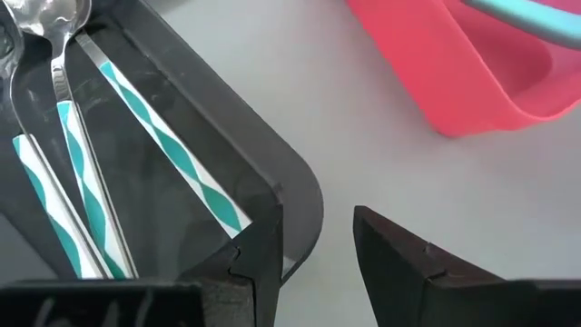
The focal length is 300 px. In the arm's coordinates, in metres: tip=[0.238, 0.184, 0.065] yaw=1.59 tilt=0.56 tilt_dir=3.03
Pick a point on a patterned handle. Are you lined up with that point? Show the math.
Patterned handle: pixel (67, 225)
Going straight down, the gripper lands at: (301, 221)
Gap right in the image ≈ -0.107 m
Gap up in the image ≈ -0.003 m
Image right, in the arm's axes = (cos(yaw), sin(yaw)) = (cos(1.59), sin(1.59)) = (-0.019, 1.000)
Image up, in the arm's axes = (-sin(yaw), cos(yaw)) = (-1.000, -0.019)
Move = gap right × image right + gap up × image up = -0.107 × (-0.019, 1.000) + (-0.003) × (-1.000, -0.019) = (0.005, -0.107) m
Target = tip + move = (0.238, 0.184) + (0.005, -0.107) = (0.243, 0.077) m
Distance to move = √(0.005² + (-0.107)²) = 0.107 m
Lined up (within 0.02 m)? 0.107 ≥ 0.02, so no
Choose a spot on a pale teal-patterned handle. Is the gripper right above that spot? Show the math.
Pale teal-patterned handle: pixel (107, 235)
Going straight down, the gripper lands at: (301, 221)
Gap right in the image ≈ -0.094 m
Gap up in the image ≈ -0.007 m
Image right, in the arm's axes = (cos(yaw), sin(yaw)) = (cos(1.59), sin(1.59)) = (-0.019, 1.000)
Image up, in the arm's axes = (-sin(yaw), cos(yaw)) = (-1.000, -0.019)
Move = gap right × image right + gap up × image up = -0.094 × (-0.019, 1.000) + (-0.007) × (-1.000, -0.019) = (0.009, -0.094) m
Target = tip + move = (0.238, 0.184) + (0.009, -0.094) = (0.247, 0.090) m
Distance to move = √(0.009² + (-0.094)²) = 0.094 m
Lined up (within 0.02 m)? 0.094 ≥ 0.02, so no
